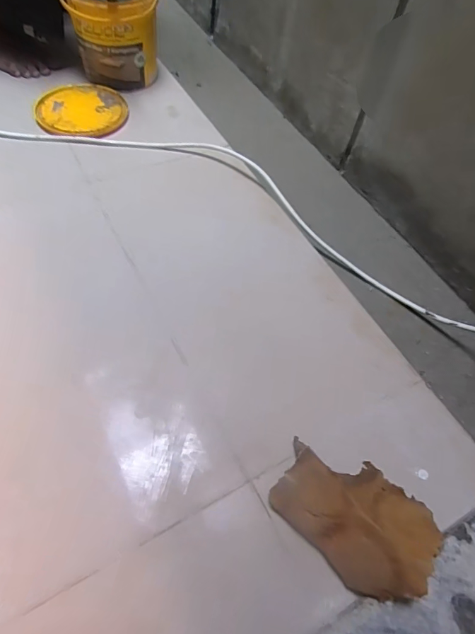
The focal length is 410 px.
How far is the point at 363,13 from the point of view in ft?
2.31

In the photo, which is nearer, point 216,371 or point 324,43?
point 216,371

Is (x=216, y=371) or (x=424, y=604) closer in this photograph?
(x=424, y=604)

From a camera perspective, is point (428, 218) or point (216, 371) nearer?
point (216, 371)

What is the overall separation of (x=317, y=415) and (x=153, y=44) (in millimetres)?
854

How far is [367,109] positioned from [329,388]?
0.54m

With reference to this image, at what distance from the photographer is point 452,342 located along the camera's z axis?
2.241 ft

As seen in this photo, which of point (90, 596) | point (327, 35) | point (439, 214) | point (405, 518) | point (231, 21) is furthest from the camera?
point (231, 21)

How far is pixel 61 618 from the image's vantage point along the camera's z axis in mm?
428

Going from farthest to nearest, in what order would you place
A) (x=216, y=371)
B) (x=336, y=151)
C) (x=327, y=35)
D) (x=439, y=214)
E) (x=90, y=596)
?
(x=336, y=151)
(x=327, y=35)
(x=439, y=214)
(x=216, y=371)
(x=90, y=596)

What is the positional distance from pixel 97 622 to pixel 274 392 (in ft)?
1.07

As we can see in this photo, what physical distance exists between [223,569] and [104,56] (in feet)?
3.15

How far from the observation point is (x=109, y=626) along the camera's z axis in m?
0.43

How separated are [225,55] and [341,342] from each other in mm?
948

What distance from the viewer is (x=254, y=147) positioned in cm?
87.9

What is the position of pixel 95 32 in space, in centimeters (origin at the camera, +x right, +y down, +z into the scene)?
(-29.0, -58.0, 83.7)

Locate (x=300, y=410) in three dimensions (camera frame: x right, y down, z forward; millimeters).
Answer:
(86, 128, 564)

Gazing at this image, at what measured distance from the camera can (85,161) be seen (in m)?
0.78

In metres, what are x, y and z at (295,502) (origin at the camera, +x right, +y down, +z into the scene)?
(0.068, 0.217, 0.479)

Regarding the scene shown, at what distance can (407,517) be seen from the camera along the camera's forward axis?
49.0 cm

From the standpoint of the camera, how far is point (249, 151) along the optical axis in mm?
873

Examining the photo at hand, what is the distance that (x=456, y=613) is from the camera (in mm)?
441

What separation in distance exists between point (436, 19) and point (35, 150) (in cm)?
70.4
